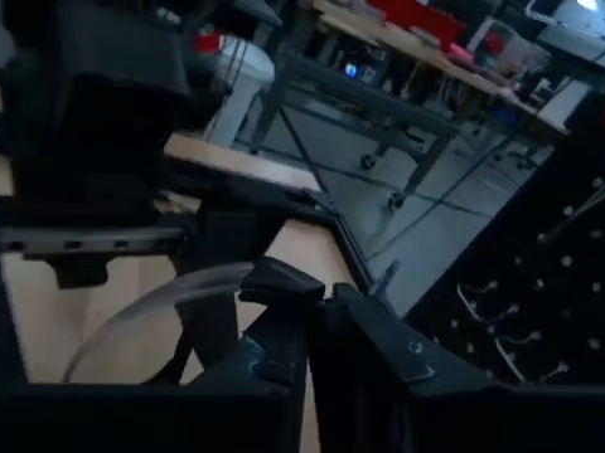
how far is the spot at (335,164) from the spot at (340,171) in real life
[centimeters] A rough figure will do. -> approximately 7cm
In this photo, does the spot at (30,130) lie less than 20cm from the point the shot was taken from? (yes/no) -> yes
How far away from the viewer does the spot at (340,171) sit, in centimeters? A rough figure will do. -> approximately 316cm
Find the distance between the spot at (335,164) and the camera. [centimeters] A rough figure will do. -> approximately 316cm
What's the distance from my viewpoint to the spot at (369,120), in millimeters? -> approximately 3154mm
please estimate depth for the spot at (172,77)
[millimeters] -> approximately 151mm
